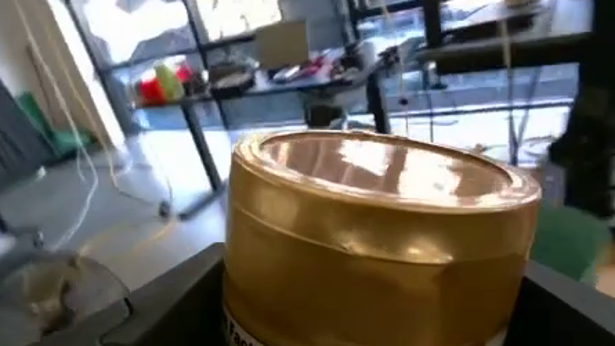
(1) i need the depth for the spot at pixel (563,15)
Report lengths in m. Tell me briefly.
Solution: The spot at pixel (563,15) is at a depth of 1.01 m.
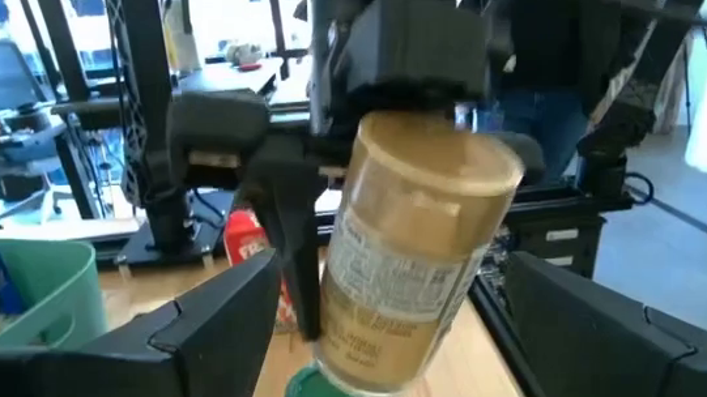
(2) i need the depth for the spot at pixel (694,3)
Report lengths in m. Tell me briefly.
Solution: The spot at pixel (694,3) is at a depth of 0.55 m.
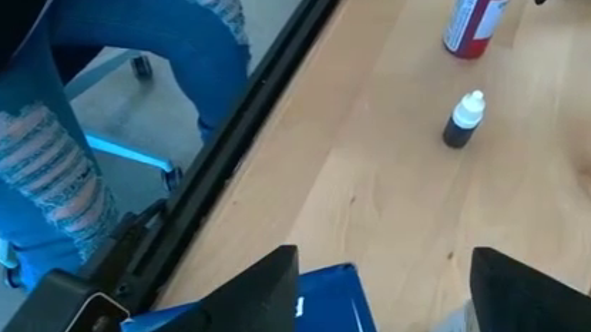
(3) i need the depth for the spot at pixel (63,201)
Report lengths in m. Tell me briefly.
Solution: The spot at pixel (63,201) is at a depth of 0.70 m.
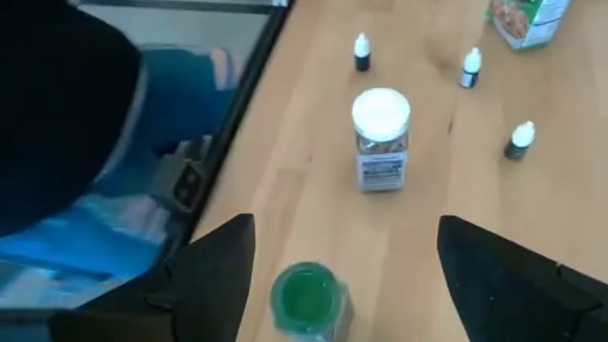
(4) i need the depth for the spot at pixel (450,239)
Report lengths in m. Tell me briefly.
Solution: The spot at pixel (450,239) is at a depth of 0.10 m.
